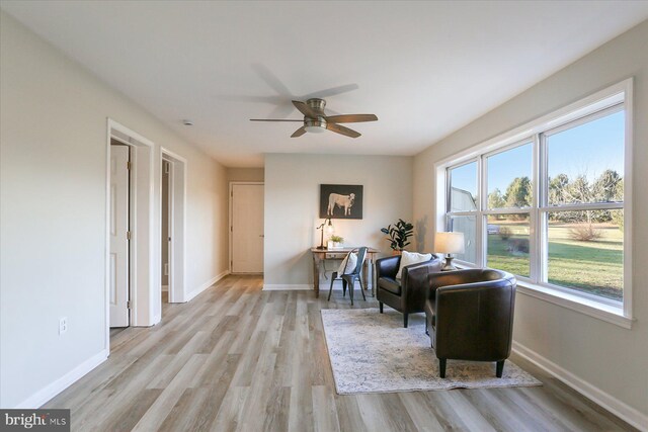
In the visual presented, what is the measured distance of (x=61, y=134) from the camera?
206cm

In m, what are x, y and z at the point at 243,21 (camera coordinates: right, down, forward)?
(-0.49, -1.18, 1.72)

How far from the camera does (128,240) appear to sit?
3.20 m

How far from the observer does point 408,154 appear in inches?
202

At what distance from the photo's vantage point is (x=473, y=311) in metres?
2.17

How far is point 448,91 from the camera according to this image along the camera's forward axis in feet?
8.63

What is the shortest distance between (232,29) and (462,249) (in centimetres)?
299

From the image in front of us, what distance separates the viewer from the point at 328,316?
3.69m

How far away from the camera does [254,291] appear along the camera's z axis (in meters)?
4.92

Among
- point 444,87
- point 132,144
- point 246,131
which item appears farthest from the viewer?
point 246,131

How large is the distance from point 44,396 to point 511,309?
3.40m

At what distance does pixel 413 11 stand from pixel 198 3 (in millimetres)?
1213

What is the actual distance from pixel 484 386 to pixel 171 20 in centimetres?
328

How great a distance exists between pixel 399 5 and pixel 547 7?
2.75 ft

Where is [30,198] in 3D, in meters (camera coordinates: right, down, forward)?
(-1.88, -0.11, 1.82)

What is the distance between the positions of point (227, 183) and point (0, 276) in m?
4.87

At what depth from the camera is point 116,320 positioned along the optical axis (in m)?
3.28

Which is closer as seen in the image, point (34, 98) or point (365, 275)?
point (34, 98)

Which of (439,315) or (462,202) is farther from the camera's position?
(462,202)

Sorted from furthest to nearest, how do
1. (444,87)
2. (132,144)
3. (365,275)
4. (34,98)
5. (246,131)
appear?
(365,275), (246,131), (132,144), (444,87), (34,98)

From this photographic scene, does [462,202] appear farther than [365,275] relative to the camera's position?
No

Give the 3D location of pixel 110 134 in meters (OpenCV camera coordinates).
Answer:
(-2.07, -0.79, 2.75)

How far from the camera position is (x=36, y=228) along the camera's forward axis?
1869 millimetres
